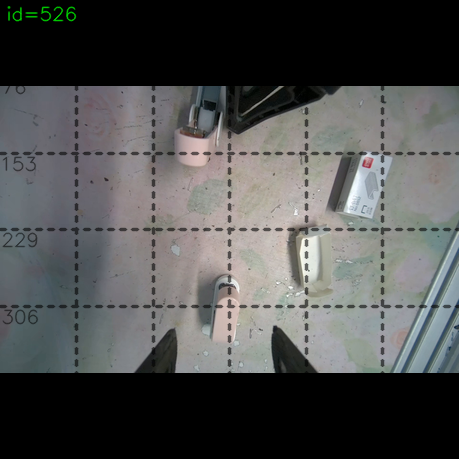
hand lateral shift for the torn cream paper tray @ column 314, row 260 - 10.4 cm to the right
